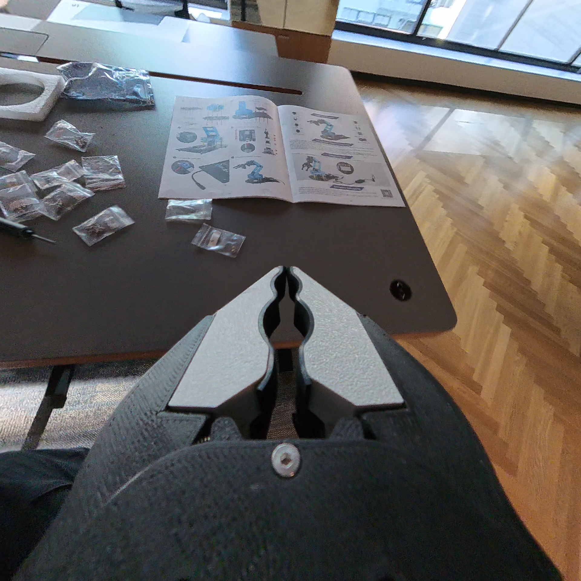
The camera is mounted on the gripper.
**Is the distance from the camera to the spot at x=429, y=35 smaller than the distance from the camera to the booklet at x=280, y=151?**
No

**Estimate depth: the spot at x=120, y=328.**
27.5 centimetres

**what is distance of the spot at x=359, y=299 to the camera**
34.1 centimetres

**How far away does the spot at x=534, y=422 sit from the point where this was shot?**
137.5 centimetres

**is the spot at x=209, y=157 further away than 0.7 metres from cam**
No

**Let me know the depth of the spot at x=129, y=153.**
39.8 centimetres

